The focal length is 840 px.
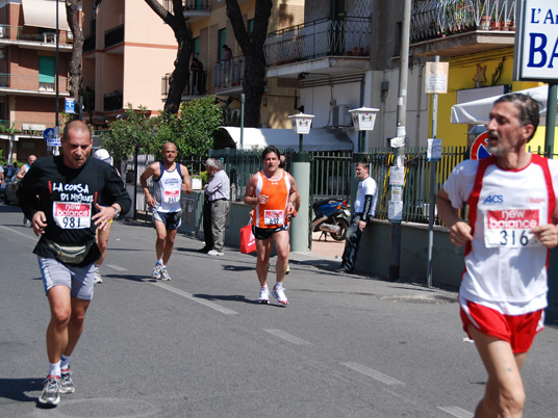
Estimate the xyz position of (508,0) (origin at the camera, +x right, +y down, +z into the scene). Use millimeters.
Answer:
(5591, -5084, 20337)

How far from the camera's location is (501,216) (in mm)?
4303

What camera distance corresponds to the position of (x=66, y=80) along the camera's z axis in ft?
226

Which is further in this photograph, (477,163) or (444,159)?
(444,159)

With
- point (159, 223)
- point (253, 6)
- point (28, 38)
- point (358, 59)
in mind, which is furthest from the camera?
point (28, 38)

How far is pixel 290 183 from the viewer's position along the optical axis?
10.4 meters

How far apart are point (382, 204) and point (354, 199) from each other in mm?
633

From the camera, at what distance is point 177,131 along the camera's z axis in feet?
87.4

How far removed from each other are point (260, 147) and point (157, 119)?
4.39m

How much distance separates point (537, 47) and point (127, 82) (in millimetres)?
39411

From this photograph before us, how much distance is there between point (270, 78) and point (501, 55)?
1361 cm

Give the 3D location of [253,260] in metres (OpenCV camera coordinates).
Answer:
(-0.50, 1.00, 16.22)

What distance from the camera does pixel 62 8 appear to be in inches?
2676

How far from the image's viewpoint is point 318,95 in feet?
97.9

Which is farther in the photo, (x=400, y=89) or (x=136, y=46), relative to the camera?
(x=136, y=46)

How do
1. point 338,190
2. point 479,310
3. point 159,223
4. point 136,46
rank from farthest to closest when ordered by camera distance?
point 136,46, point 338,190, point 159,223, point 479,310

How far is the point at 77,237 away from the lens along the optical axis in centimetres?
581

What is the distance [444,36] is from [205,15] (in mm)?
18967

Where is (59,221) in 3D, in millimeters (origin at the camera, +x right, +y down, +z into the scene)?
(-1520, 90, 5795)

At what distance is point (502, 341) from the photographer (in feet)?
13.7

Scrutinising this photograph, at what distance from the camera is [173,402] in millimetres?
5735

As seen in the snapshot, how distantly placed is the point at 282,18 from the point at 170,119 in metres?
6.79
